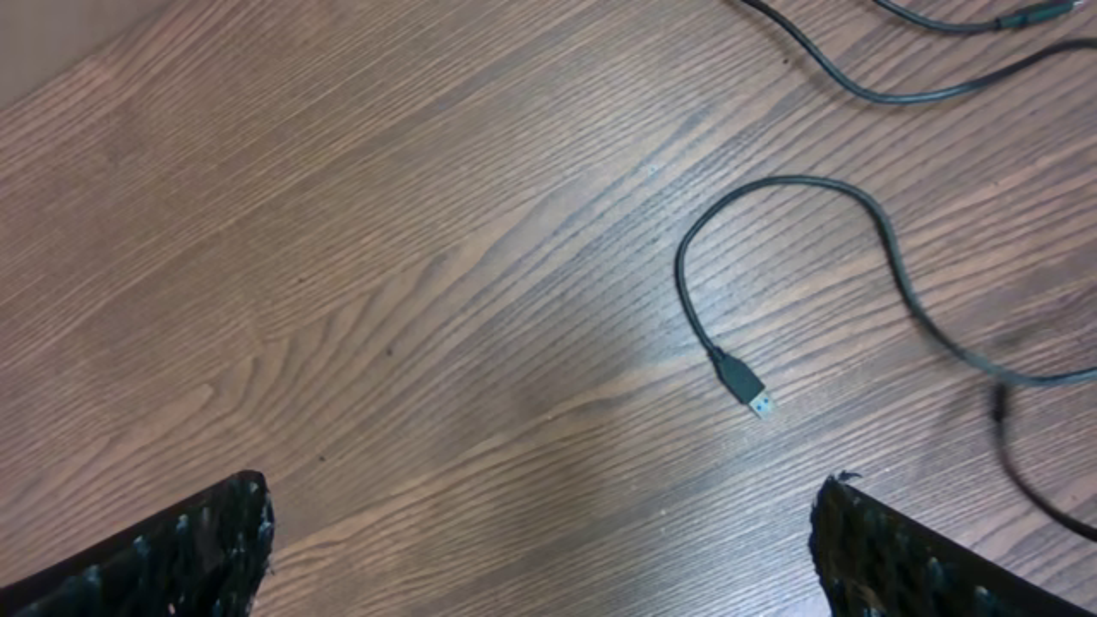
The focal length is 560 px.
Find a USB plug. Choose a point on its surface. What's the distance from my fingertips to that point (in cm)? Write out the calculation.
Where the fingertips would meet: at (544, 506), depth ≈ 9.5 cm
USB plug: at (737, 376), depth ≈ 32.8 cm
Ahead = object depth − fingertip depth = 32.8 − 9.5 = 23.3 cm
Right of the fingertips ≈ 11.2 cm
Down from the fingertips ≈ 0.5 cm
Distance = √(ahead² + right² + down²) = √(23.3² + 11.2² + 0.5²) = 25.9 cm
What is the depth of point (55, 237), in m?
0.400
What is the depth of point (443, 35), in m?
0.363
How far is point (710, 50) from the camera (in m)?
0.339
